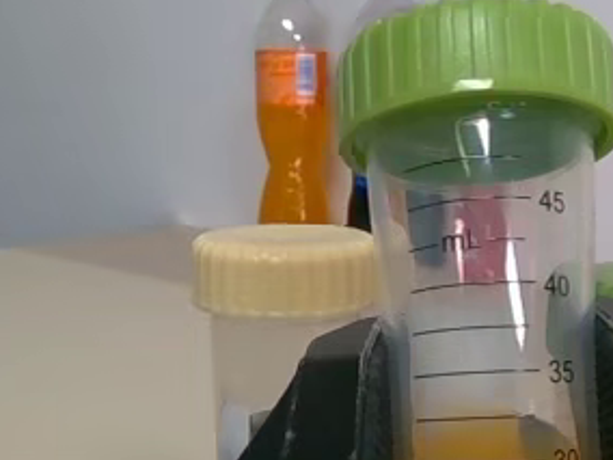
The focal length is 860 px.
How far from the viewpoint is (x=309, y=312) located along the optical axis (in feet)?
0.48

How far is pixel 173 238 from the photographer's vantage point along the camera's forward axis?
0.83 meters

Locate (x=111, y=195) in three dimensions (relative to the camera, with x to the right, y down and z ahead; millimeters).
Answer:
(-206, -34, 955)

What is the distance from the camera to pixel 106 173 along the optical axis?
953mm

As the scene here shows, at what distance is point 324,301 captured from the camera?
0.15 m

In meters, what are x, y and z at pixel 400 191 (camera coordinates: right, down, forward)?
(0.010, -0.004, 0.093)

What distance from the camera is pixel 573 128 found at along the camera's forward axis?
0.297ft

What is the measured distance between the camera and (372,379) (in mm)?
85

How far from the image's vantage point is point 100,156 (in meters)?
0.96

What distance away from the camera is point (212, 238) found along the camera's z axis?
0.517ft

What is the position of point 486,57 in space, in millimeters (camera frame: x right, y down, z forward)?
(18, -17, 85)

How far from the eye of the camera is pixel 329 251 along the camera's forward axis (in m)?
0.15

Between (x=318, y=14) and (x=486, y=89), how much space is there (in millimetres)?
658
